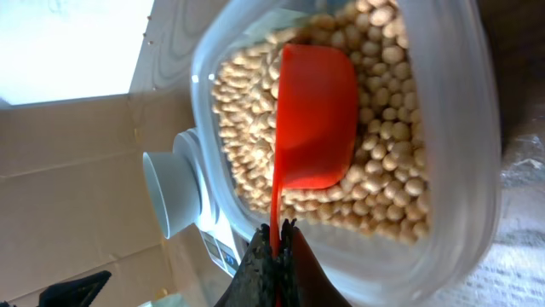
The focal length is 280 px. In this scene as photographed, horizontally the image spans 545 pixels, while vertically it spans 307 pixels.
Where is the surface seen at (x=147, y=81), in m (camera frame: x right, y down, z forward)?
(-0.303, -0.175, 0.682)

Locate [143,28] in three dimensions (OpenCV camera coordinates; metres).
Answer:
(-0.264, -0.258, 0.573)

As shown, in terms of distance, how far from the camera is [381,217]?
106mm

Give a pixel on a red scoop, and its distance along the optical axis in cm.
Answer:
(314, 115), 9.8 cm

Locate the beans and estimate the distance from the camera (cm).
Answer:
(247, 153), 17.4 cm

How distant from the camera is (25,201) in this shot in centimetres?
89.7

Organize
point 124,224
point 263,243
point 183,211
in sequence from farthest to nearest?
point 124,224
point 183,211
point 263,243

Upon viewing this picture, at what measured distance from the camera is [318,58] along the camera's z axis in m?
0.104

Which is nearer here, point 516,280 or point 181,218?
point 516,280

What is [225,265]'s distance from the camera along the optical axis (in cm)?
41.3

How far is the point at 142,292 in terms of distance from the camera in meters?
1.061

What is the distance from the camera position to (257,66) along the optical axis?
14.6cm

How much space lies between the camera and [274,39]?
5.01 inches

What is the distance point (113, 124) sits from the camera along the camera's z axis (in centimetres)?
103.9

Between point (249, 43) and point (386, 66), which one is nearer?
point (386, 66)

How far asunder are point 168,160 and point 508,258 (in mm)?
325

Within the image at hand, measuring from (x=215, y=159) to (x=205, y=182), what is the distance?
15.5 centimetres

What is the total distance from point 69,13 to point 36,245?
2.703 feet

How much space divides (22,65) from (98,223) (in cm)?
59.1
